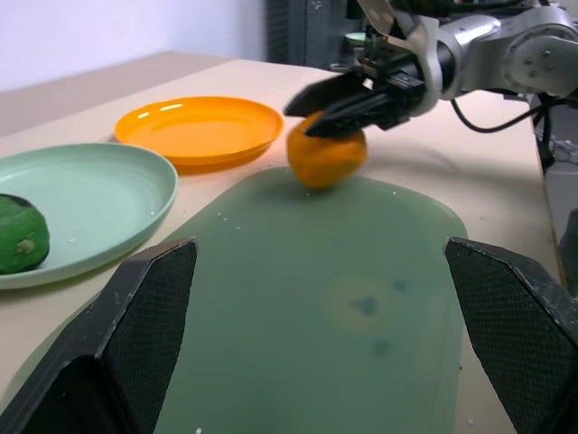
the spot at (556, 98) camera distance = 12.2 in
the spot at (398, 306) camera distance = 8.6 in
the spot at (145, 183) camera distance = 13.0 in
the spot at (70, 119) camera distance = 18.9 in
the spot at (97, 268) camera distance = 9.6 in
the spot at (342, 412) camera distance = 6.5 in
